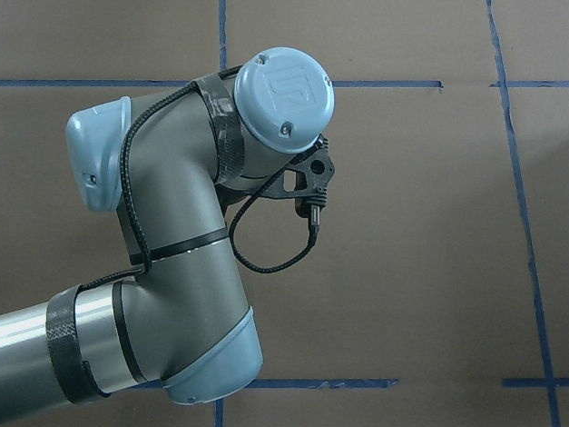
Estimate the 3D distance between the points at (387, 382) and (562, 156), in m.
0.390
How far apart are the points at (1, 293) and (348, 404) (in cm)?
44.5
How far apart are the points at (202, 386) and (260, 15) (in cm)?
62.7
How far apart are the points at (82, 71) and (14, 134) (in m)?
0.128
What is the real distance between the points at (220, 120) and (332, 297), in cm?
41.4
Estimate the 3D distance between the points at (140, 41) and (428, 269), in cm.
50.9
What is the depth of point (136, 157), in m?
0.438
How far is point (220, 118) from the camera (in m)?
0.458
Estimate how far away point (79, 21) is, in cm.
93.2
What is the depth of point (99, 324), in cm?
43.6
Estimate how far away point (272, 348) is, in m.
0.770
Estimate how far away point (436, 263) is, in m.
0.811
